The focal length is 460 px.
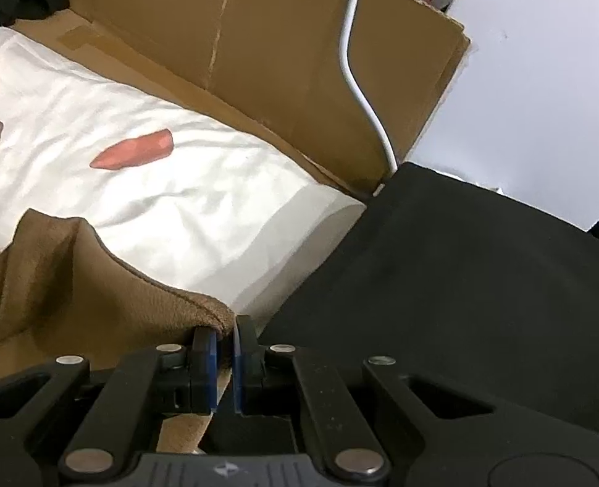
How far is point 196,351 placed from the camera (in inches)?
4.05

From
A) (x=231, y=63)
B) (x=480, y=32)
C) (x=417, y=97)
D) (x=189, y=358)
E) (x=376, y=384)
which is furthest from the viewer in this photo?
(x=231, y=63)

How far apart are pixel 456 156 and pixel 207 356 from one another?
382 millimetres

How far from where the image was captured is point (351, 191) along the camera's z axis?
0.494 meters

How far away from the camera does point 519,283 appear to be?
1.027 ft

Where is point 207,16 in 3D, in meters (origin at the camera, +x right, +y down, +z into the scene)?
(-0.093, -0.244, 0.447)

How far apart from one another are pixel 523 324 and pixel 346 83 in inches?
10.46

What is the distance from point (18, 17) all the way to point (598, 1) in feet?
2.198

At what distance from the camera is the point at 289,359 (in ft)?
0.312

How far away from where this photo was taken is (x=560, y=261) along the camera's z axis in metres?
0.333

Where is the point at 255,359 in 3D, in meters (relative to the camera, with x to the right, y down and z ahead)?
(-0.009, 0.026, 0.101)

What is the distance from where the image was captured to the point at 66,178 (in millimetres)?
372

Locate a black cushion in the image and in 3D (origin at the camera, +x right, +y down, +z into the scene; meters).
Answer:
[467,288], at (0.116, 0.032, 0.302)

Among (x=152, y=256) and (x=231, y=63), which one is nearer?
(x=152, y=256)

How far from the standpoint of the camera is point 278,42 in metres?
0.429

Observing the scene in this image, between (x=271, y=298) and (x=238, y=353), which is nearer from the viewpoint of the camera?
(x=238, y=353)

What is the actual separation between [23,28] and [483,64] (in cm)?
56.4

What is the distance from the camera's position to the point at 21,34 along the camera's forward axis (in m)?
0.456
